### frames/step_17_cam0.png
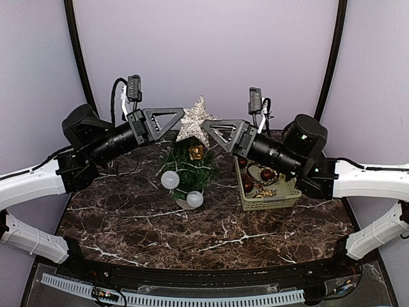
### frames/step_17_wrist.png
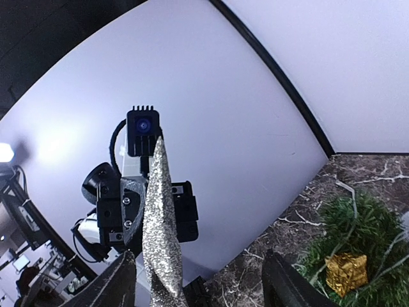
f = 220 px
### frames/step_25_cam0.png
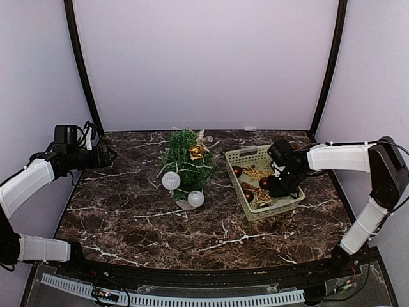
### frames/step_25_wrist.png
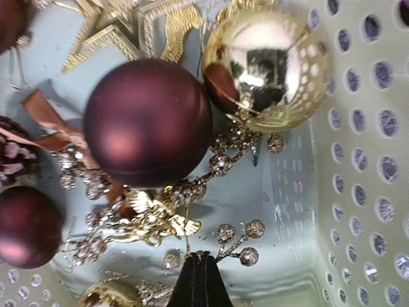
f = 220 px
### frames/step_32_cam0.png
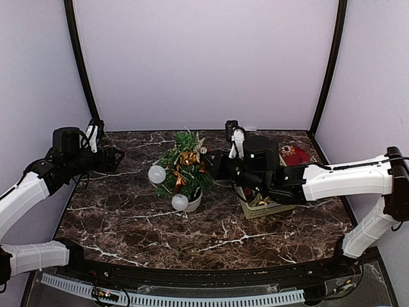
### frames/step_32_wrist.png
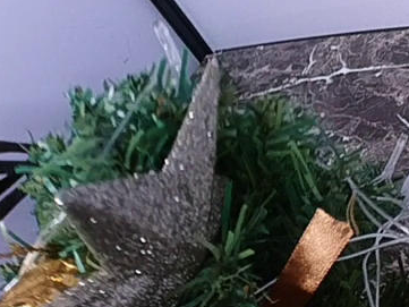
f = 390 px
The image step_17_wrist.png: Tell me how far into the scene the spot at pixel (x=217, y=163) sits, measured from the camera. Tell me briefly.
It's roughly 734 millimeters from the lens.
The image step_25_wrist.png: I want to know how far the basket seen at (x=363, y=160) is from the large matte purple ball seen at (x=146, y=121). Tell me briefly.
I get 78 millimeters.
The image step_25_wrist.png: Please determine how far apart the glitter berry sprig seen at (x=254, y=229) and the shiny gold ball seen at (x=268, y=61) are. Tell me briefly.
Approximately 82 millimeters.
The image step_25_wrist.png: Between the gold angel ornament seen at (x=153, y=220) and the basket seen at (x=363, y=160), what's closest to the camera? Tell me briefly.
Should be the basket.
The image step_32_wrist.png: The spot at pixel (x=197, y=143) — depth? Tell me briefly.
Maybe 107 millimeters.
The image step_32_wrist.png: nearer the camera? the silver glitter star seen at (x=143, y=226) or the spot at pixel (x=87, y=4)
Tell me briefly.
The silver glitter star seen at (x=143, y=226), it seems.
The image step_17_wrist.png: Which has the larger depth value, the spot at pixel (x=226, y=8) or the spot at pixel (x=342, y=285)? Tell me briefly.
I think the spot at pixel (x=226, y=8).
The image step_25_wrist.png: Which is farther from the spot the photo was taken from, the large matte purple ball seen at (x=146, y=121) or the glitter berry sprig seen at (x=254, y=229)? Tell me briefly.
The glitter berry sprig sits farther back.
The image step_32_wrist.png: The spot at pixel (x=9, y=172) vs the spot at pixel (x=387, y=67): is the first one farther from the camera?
No
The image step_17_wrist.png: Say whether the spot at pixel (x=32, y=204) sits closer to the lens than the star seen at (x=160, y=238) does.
No
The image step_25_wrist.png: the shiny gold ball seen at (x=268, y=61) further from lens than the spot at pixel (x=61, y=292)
No
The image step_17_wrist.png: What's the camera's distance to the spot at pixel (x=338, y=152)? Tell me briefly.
Depth: 765 millimeters.
